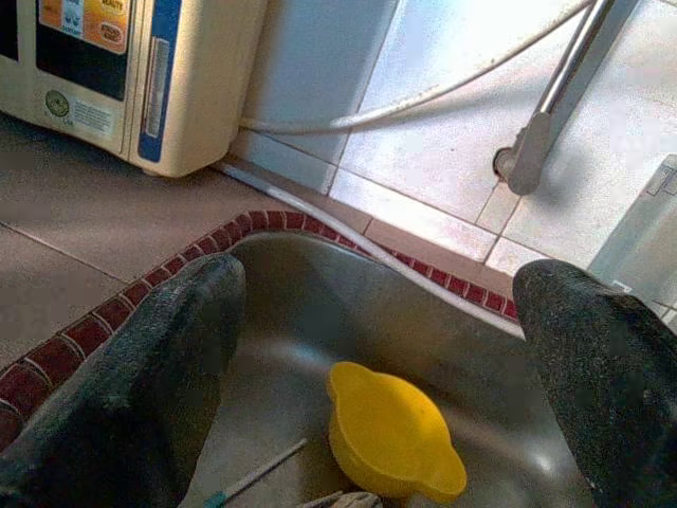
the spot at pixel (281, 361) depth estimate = 407 millimetres.
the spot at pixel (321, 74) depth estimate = 432 millimetres.
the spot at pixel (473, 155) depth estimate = 427 millimetres.
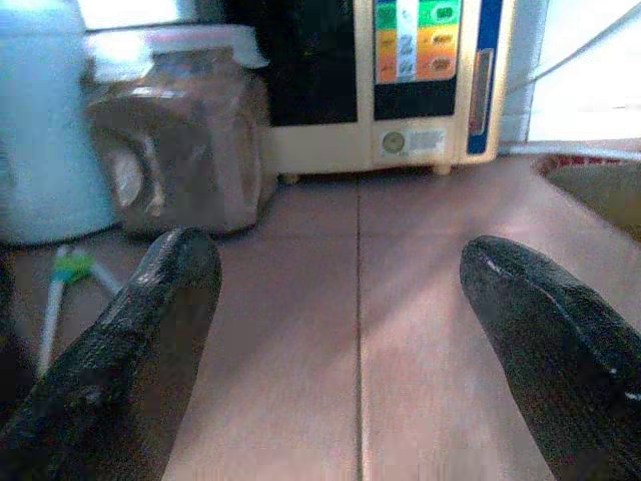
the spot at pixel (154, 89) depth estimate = 258 millimetres.
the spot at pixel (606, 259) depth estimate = 257 millimetres.
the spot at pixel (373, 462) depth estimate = 145 millimetres.
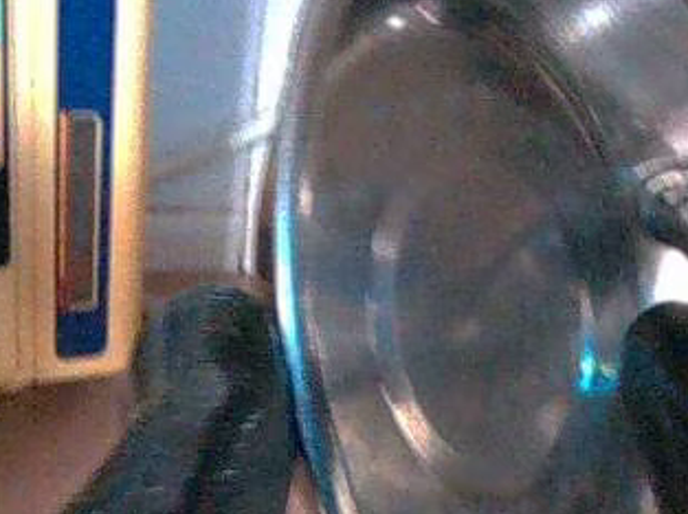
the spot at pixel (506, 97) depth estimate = 194 millimetres.
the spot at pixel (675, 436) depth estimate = 85 millimetres.
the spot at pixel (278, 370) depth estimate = 90 millimetres.
